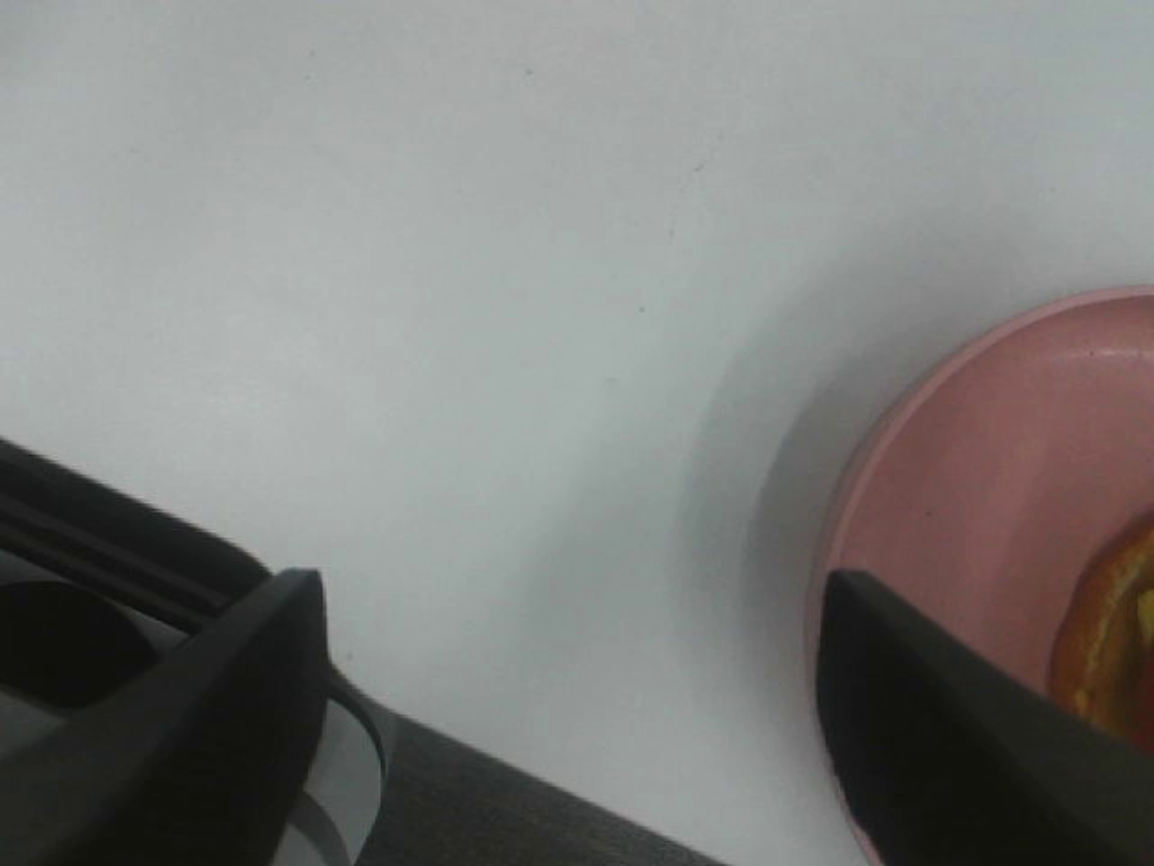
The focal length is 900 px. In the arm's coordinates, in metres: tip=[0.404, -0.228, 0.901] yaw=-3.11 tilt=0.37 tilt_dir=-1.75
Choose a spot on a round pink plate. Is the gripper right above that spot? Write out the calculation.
Round pink plate: at (985, 486)
Going straight down, the gripper lands at: (527, 500)
Error right in the picture ~ 0.139 m
Error up in the picture ~ 0.005 m
Picture right, in the arm's axes = (cos(yaw), sin(yaw)) = (cos(-3.11), sin(-3.11)) = (-1.000, -0.032)
Picture up, in the arm's axes = (-sin(yaw), cos(yaw)) = (0.032, -1.000)
Move = error right * picture right + error up * picture up = 0.139 * (-1.000, -0.032) + 0.005 * (0.032, -1.000) = (-0.139, -0.009) m
New position = tip + move = (0.404, -0.228) + (-0.139, -0.009) = (0.265, -0.237) m
Distance to move = sqrt((-0.139)**2 + (-0.009)**2) = 0.139 m
Lined up (within 0.02 m)? 0.139 >= 0.02, so no
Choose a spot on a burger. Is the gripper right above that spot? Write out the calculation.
Burger: at (1122, 630)
Going straight down, the gripper lands at: (527, 500)
Error right in the picture ~ 0.162 m
Error up in the picture ~ -0.032 m
Picture right, in the arm's axes = (cos(yaw), sin(yaw)) = (cos(-3.11), sin(-3.11)) = (-1.000, -0.032)
Picture up, in the arm's axes = (-sin(yaw), cos(yaw)) = (0.032, -1.000)
Move = error right * picture right + error up * picture up = 0.162 * (-1.000, -0.032) + (-0.032) * (0.032, -1.000) = (-0.163, 0.027) m
New position = tip + move = (0.404, -0.228) + (-0.163, 0.027) = (0.241, -0.201) m
Distance to move = sqrt((-0.163)**2 + 0.027**2) = 0.165 m
Lined up (within 0.02 m)? 0.165 >= 0.02, so no
